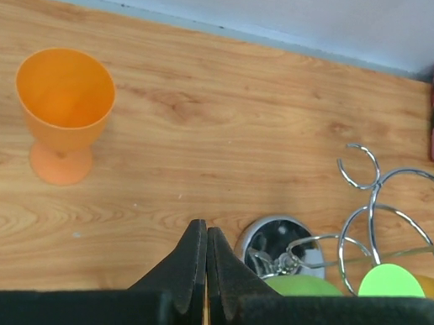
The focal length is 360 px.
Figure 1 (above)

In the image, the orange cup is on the left.
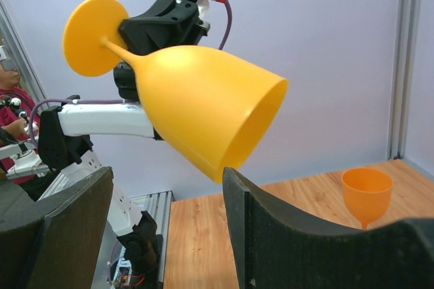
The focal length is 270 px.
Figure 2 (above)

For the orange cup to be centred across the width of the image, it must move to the left.
